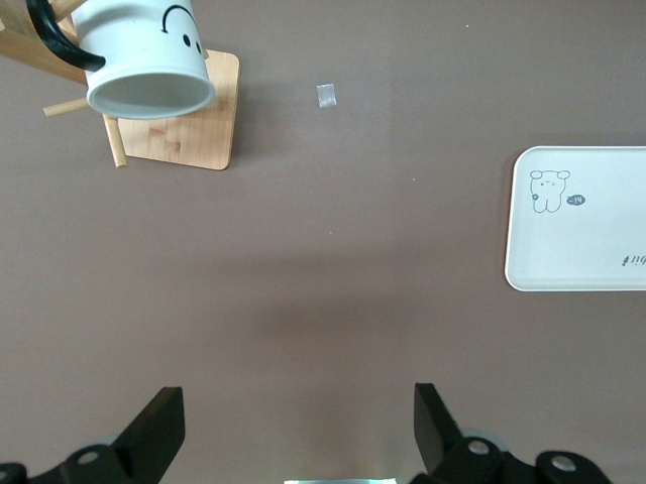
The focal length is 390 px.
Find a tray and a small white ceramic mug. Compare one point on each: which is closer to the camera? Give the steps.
Tray: pixel (577, 217), depth ≈ 58.9 cm
Small white ceramic mug: pixel (139, 54), depth ≈ 26.8 cm
Compare the depths: 26.8 < 58.9
Closer to the camera: small white ceramic mug
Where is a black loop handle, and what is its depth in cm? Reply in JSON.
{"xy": [97, 63], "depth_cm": 26.3}
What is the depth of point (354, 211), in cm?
58.6
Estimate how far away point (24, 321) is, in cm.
61.4
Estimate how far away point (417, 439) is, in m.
0.143
